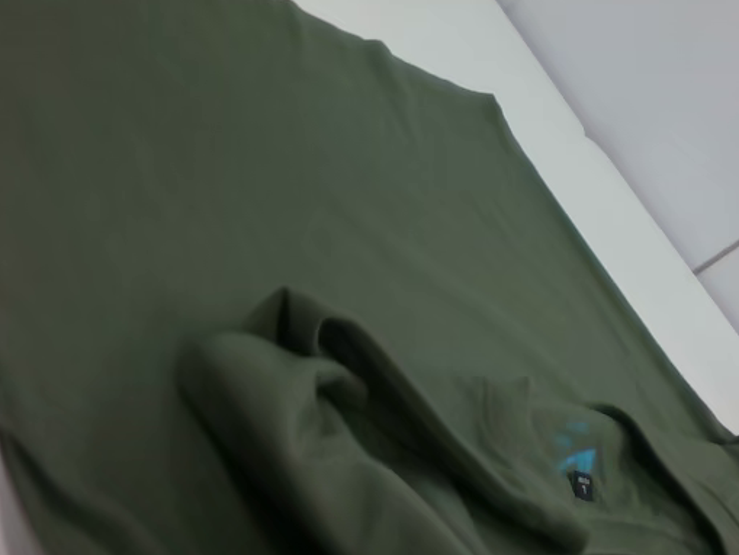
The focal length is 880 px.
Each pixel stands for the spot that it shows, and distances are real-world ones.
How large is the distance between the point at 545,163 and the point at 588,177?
0.096 meters

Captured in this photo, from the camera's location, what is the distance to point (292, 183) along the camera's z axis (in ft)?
1.311

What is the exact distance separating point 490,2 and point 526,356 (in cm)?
65.5

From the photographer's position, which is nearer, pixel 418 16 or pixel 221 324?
pixel 221 324

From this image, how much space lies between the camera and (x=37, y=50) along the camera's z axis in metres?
0.327

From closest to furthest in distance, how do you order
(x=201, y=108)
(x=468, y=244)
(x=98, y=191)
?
(x=98, y=191), (x=201, y=108), (x=468, y=244)

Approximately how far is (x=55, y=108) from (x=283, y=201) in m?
0.105

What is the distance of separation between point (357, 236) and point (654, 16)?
652 mm

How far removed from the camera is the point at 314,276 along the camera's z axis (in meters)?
0.366

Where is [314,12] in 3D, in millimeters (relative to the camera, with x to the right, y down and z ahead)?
(-35, -170, 565)

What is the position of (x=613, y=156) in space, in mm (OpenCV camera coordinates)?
(261, -130, 947)

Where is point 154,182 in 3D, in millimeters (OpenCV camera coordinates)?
(-79, -35, 326)

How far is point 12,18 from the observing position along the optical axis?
330 mm

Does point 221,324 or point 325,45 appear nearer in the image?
point 221,324

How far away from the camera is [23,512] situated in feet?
0.704

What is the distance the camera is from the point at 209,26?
43.5 cm

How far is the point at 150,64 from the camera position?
376mm

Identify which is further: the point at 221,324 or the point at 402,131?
the point at 402,131

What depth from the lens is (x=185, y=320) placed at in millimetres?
292

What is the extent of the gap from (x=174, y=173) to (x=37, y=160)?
59 mm

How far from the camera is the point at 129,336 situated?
27.1 cm

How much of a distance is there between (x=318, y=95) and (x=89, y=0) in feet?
0.449

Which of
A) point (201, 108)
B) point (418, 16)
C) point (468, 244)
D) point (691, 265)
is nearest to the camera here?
point (201, 108)
